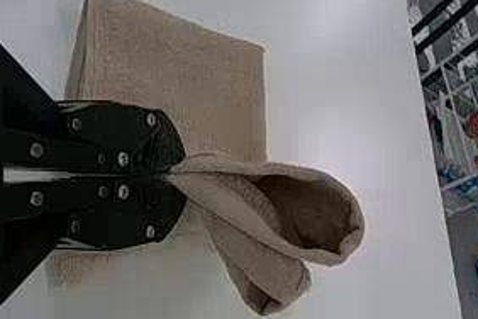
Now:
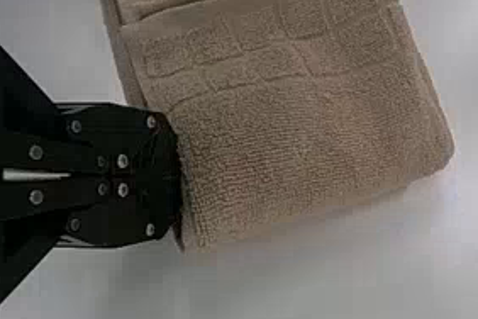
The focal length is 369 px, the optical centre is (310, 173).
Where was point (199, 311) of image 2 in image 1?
[186, 236]
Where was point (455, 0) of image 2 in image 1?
[315, 34]
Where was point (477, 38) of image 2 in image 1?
[330, 62]
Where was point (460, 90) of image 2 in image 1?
[321, 99]
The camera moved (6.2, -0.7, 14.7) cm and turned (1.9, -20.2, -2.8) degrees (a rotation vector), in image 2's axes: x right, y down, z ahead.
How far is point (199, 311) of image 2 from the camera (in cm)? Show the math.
In image 1: (186, 236)
Lens distortion: small
With the camera's turn undone = (186, 236) rotated by (-1.9, 20.2, 2.8) degrees = (317, 242)
Shift in x = 317 - 199 = 118 px
Pixels from centre = 317 - 310 = 7 px
Depth = (focal length * move right - pixels from centre * move ahead) / shift = (369 * 6.2 - 7 * 14.7) / 118 = (2287.8 - 102.9) / 118 = 2184.9 / 118 = 18.5 cm
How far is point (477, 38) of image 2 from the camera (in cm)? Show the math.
In image 1: (330, 62)
Lens distortion: small
With the camera's turn undone = (330, 62) rotated by (-1.9, 20.2, 2.8) degrees = (474, 71)
Shift in y = 71 - 38 = 33 px
Pixels from centre = 71 - 173 = -102 px
Depth = (focal length * move down - pixels from centre * move ahead) / shift = (369 * (-0.7) - (-102) * 14.7) / 33 = (-258.3 - (-1499.4)) / 33 = 1241.1 / 33 = 37.6 cm
